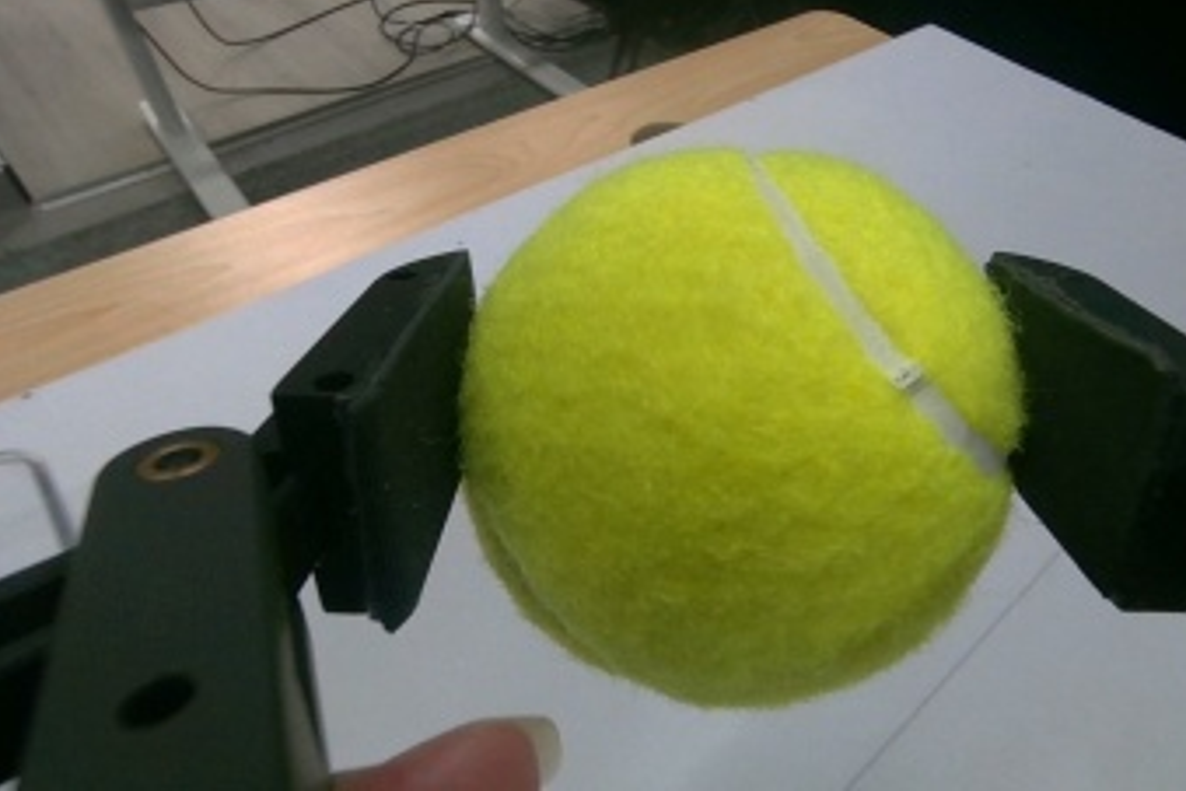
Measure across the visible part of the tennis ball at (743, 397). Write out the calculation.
Physical size: about 5.2 cm
Endpoints: (743, 152), (743, 705)
Apparent size = 705 - 152 = 553 px
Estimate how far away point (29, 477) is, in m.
0.263
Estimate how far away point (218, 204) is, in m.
1.442
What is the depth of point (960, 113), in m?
0.498
